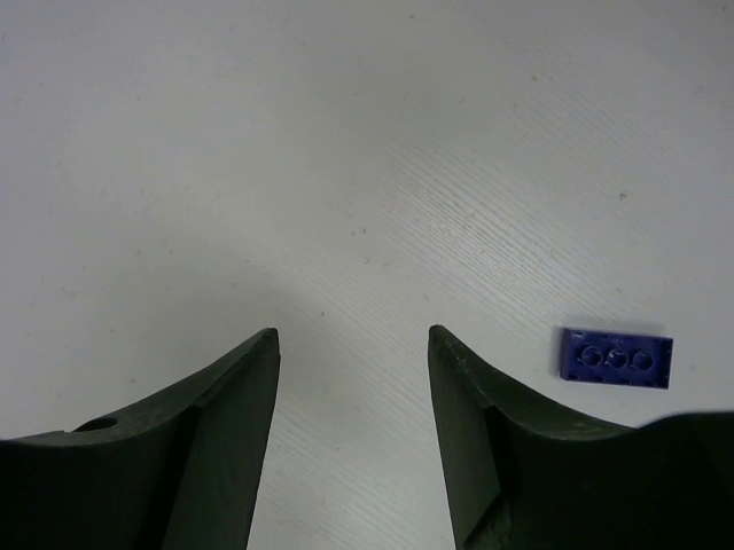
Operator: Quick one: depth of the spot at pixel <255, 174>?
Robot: 29 cm
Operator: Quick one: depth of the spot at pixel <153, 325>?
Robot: 29 cm
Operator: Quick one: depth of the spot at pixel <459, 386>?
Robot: 9 cm
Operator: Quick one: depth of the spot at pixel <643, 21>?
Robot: 28 cm
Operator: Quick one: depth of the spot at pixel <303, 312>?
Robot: 29 cm
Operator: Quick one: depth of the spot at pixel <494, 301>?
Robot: 29 cm
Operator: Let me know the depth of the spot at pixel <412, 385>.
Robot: 29 cm
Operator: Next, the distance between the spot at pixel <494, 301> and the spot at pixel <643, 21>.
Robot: 20 cm
